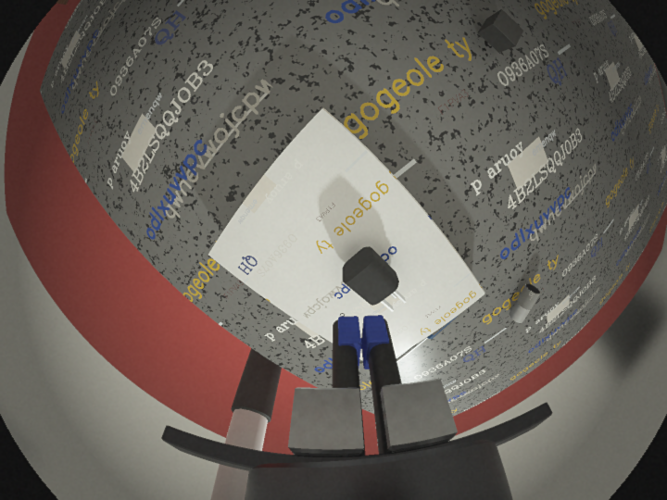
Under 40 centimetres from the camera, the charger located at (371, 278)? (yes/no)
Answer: Yes.
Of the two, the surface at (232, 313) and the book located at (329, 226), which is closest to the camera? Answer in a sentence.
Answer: From the camera's viewpoint, the closer of the surface at (232, 313) and the book located at (329, 226) is the book located at (329, 226).
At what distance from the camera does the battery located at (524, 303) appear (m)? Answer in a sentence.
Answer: The battery located at (524, 303) lies at roughly 0.225 metres from the camera.
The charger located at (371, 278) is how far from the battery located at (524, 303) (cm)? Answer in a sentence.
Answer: The actual distance between the battery located at (524, 303) and the charger located at (371, 278) is close to 23.9 centimetres.
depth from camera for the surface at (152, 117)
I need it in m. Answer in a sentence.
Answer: From where the picture was taken, the surface at (152, 117) is about 0.155 metres away.
